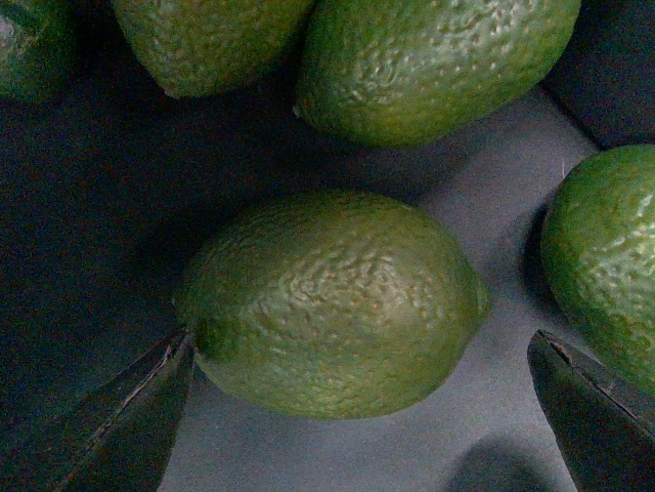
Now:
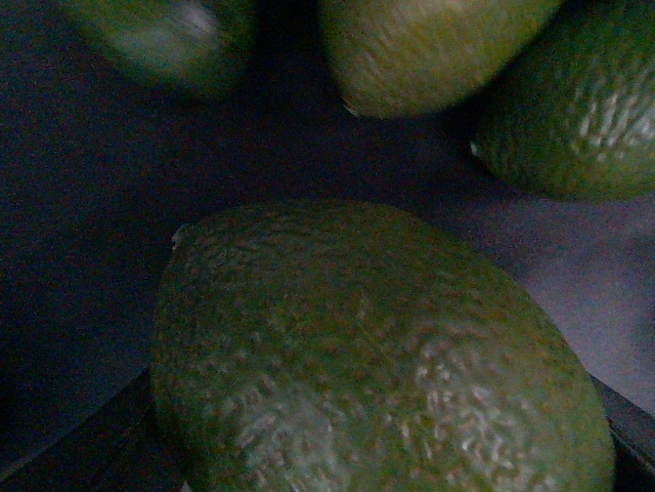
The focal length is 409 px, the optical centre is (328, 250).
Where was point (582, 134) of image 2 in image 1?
[359, 81]
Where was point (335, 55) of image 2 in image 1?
[131, 43]
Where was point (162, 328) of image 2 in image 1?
on the gripper
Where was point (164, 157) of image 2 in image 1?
[27, 168]
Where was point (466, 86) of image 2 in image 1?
[262, 52]
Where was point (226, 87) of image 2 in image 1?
[58, 90]
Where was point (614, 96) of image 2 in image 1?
[375, 40]
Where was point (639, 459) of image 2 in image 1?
on the gripper
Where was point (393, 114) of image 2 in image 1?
[206, 90]
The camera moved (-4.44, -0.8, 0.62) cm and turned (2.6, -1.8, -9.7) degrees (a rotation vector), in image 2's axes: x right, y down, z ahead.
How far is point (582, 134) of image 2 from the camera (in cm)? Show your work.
In image 1: (359, 81)
Lens distortion: small
Without the rotation = (359, 81) rotated by (-2.6, 1.8, 9.7) degrees = (397, 110)
Shift in x = 397 - 582 = -185 px
Pixels from centre = 397 - 328 = 69 px
Depth = (focal length * move right - pixels from centre * move ahead) / shift = (409 * (-4.44) - 69 * 0.62) / (-185) = (-1815.96 - 42.78) / (-185) = -1858.74 / (-185) = 10.0 cm
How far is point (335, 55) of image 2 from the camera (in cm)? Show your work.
In image 1: (131, 43)
Lens distortion: small
Without the rotation = (131, 43) rotated by (-2.6, 1.8, 9.7) degrees = (185, 40)
Shift in x = 185 - 335 = -150 px
Pixels from centre = 185 - 328 = -143 px
Depth = (focal length * move right - pixels from centre * move ahead) / shift = (409 * (-4.44) - (-143) * 0.62) / (-150) = (-1815.96 - (-88.66)) / (-150) = -1727.3 / (-150) = 11.5 cm
